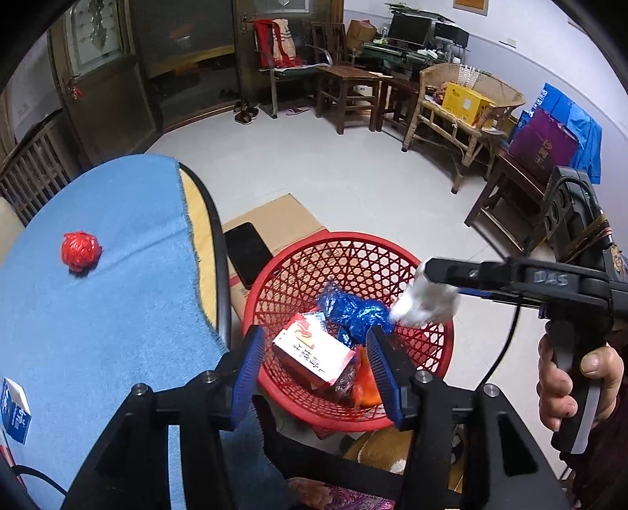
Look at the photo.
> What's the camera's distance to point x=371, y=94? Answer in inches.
Looks like 59.6 inches.
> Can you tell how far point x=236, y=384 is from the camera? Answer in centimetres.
Depth: 7.4 centimetres.
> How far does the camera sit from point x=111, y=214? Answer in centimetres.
Estimated at 28.1 centimetres.
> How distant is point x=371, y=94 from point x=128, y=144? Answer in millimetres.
About 2067 millimetres.
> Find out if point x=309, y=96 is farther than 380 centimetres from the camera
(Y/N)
N
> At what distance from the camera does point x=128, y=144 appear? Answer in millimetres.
Maybe 1383 millimetres.
